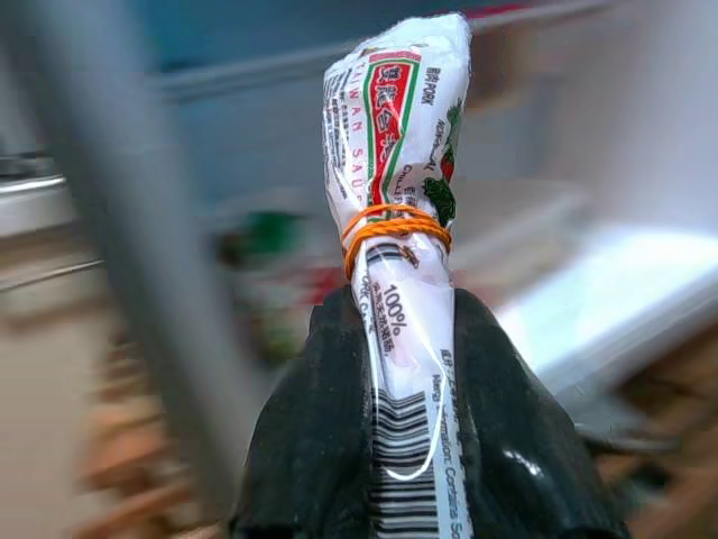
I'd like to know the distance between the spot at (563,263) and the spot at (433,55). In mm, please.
Somewhere around 283 mm.

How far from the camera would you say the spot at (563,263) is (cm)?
Roughly 34.8 cm.

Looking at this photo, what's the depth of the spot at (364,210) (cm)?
Roughly 9.1 cm from the viewpoint.

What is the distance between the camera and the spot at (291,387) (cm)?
It's roughly 6.4 cm from the lens.

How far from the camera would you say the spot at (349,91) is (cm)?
10.3 cm or so.

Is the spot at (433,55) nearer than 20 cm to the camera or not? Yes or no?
Yes

